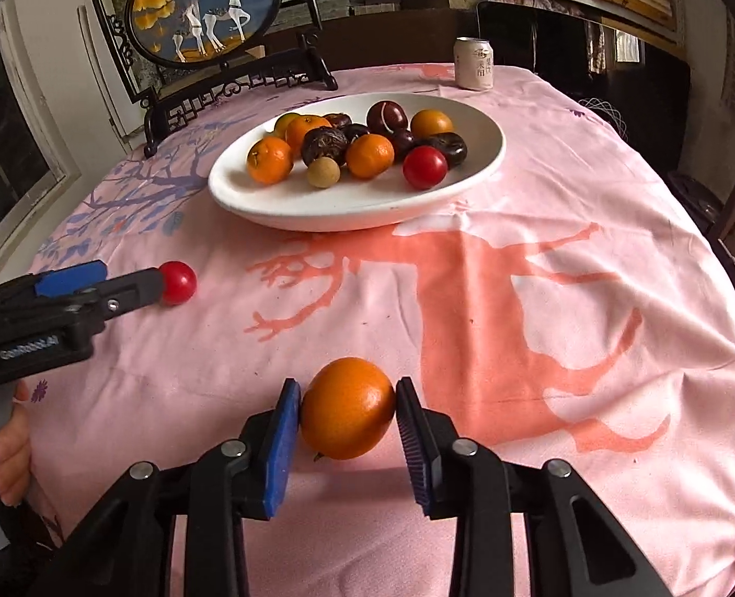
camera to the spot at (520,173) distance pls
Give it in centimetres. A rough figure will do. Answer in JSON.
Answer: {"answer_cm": 23}
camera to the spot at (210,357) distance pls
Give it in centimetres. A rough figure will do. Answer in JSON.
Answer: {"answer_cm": 16}
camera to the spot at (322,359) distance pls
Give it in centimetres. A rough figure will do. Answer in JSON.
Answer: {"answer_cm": 15}
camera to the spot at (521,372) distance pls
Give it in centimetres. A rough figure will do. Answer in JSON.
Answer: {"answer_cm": 13}
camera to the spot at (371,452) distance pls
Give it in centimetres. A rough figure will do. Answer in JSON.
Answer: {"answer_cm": 12}
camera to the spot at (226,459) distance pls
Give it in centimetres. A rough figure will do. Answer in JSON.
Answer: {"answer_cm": 7}
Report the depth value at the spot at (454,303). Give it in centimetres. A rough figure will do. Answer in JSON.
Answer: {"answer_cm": 16}
